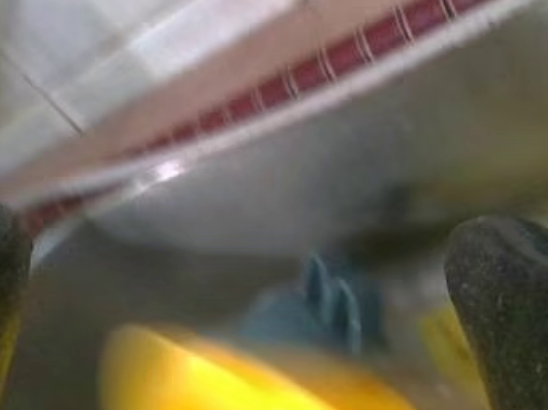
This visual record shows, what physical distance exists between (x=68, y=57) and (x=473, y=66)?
257 mm

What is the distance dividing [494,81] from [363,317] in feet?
0.486

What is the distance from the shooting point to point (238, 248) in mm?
382

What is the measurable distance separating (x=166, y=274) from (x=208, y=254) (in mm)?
34

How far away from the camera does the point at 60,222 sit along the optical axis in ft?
1.281

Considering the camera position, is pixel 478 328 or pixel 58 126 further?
pixel 58 126

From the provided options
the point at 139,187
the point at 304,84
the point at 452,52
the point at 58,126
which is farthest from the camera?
the point at 58,126

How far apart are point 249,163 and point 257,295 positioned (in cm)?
10.8

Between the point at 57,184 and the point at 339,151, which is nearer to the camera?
the point at 339,151

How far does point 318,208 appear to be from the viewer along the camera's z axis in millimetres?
350

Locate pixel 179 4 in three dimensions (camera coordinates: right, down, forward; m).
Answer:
(-0.057, -0.119, 0.375)

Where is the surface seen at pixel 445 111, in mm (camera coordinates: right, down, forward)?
(75, -41, 294)

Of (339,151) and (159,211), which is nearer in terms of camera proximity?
(339,151)

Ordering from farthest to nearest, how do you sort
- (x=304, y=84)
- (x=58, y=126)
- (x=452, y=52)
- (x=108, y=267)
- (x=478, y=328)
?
(x=58, y=126), (x=108, y=267), (x=304, y=84), (x=452, y=52), (x=478, y=328)

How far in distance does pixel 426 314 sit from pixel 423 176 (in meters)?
0.080

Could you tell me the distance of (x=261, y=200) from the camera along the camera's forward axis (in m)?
0.350

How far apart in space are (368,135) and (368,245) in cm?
8.0

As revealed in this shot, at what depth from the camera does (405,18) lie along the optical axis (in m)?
0.287

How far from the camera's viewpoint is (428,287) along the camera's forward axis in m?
0.366

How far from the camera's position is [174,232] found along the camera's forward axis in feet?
1.247

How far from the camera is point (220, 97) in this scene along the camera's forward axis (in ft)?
1.148

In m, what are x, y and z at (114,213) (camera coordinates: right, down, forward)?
(-0.095, 0.005, 0.376)

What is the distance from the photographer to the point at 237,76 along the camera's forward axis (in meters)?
0.354
